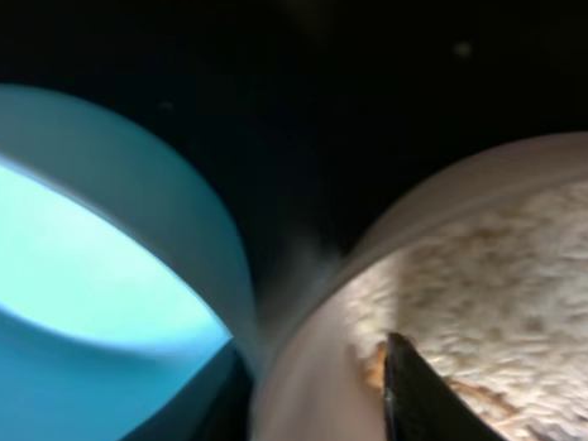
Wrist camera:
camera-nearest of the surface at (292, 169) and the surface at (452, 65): surface at (452, 65)
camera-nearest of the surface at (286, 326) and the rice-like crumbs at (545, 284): rice-like crumbs at (545, 284)
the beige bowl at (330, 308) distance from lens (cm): 10.1
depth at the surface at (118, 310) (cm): 12.6
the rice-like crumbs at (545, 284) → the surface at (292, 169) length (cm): 6.6
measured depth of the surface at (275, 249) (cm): 10.9
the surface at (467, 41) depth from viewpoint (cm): 8.0
